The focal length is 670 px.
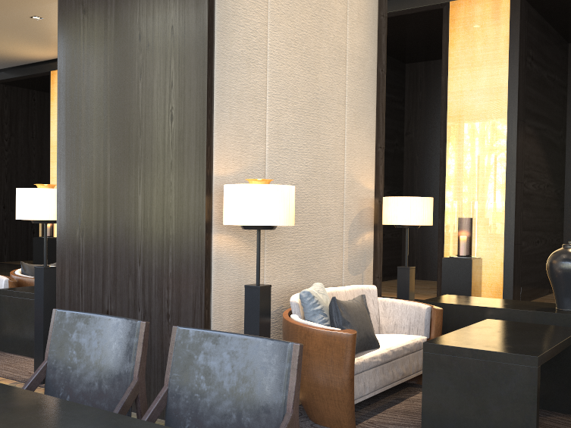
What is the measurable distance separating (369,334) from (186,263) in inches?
47.1

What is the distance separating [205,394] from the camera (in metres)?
1.91

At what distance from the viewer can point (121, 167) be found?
13.0 ft

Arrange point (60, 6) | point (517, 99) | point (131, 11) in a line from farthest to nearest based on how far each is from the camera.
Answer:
point (517, 99), point (60, 6), point (131, 11)

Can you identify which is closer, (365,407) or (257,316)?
(257,316)

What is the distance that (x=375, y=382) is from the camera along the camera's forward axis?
3.95 m

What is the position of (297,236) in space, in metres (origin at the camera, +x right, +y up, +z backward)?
(0.08, -0.15, -4.37)

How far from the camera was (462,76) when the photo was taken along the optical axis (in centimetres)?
926

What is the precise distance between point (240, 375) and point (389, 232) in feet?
35.3

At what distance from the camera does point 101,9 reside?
13.4ft

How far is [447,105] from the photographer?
9373 millimetres

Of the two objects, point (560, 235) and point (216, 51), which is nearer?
point (216, 51)

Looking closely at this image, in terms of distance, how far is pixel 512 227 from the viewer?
888 cm

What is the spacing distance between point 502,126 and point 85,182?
6383 mm

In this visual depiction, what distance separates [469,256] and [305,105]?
4.94 meters

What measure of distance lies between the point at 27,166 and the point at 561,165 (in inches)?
470

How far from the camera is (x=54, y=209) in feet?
14.5

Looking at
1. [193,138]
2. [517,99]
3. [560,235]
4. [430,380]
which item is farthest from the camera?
[560,235]

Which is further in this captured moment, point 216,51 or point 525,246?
point 525,246

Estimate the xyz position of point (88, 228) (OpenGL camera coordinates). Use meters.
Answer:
(-1.21, -0.09, -4.13)

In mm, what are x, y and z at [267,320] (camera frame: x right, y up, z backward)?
(-96, -560, -3522)

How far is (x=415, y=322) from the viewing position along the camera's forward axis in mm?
4675

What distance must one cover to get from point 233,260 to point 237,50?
3.93ft
